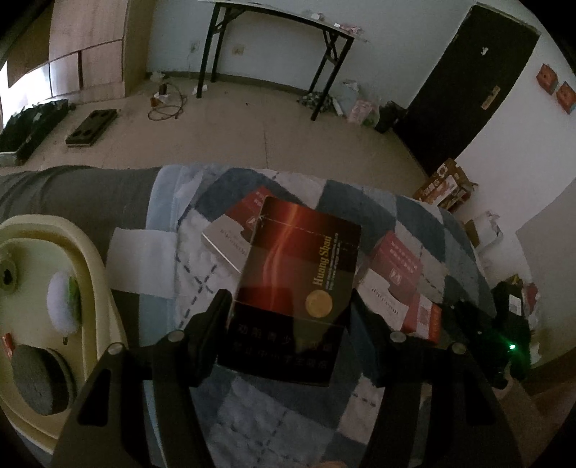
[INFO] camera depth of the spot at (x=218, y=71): 1.41 m.
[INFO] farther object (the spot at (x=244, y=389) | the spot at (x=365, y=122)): The spot at (x=365, y=122).
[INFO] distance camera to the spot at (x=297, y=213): 0.11 m.
